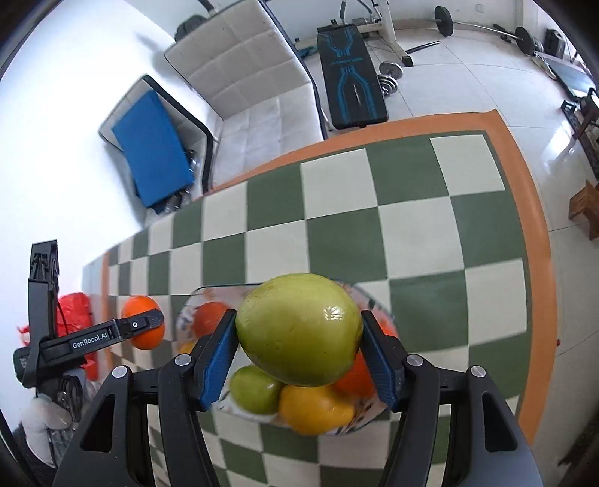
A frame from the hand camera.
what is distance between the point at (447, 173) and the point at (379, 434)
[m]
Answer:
~0.286 m
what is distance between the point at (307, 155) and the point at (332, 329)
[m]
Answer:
~0.243 m
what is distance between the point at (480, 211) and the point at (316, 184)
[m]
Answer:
~0.184 m
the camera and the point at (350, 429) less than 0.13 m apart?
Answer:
nope
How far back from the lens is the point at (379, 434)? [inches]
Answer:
That's 7.0 in.
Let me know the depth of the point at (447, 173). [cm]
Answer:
19.5 cm, roughly.
